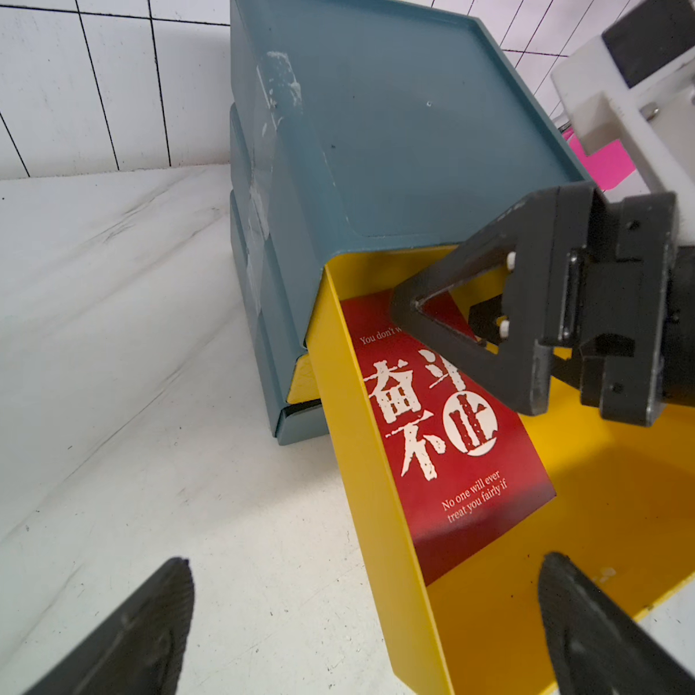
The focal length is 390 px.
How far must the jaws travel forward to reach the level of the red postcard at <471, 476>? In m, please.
~0.093 m.
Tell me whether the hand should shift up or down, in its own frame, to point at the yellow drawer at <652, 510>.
Down.
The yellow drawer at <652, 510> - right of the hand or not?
Yes.
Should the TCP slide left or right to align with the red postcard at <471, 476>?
Right.
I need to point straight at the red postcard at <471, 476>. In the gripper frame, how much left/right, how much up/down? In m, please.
Right: 0.062 m; down: 0.061 m.
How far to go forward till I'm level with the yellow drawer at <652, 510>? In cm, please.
~9.5 cm.
